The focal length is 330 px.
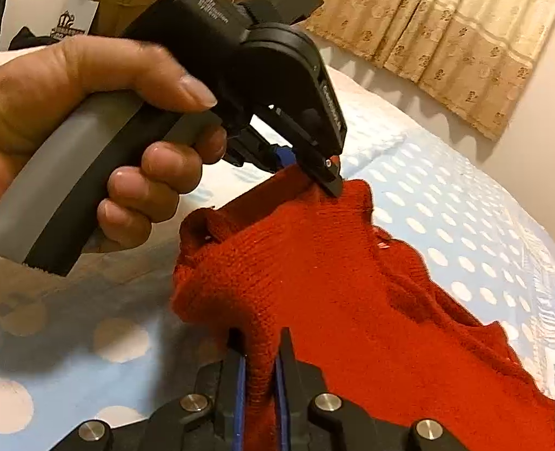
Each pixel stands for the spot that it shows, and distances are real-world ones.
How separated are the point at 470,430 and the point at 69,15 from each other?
227.2 centimetres

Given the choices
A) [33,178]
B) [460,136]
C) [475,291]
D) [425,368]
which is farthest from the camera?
[460,136]

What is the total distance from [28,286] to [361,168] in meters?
0.43

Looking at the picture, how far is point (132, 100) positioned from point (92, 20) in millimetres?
1904

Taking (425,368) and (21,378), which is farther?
(425,368)

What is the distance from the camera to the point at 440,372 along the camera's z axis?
191 millimetres

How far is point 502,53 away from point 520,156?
61.5cm

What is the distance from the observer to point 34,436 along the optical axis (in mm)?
86

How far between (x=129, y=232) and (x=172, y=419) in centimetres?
7.3

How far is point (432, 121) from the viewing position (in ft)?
5.99

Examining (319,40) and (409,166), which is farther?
(319,40)

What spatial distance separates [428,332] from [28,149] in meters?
0.26

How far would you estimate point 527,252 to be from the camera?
23.03 inches

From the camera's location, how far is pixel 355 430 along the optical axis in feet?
0.21

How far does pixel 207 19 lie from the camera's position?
0.12 meters

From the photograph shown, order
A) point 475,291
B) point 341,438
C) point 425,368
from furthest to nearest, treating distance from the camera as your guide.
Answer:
1. point 475,291
2. point 425,368
3. point 341,438

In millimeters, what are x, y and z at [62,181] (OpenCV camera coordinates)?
(-73, -17, 97)

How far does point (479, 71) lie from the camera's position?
1.52m

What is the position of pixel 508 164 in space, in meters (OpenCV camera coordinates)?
(1.397, -0.393, 1.643)

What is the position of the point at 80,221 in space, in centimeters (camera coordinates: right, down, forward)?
(-6.8, -0.2, 10.2)

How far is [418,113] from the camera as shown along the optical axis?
1.85 meters

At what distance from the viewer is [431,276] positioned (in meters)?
0.32

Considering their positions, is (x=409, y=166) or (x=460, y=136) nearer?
(x=409, y=166)
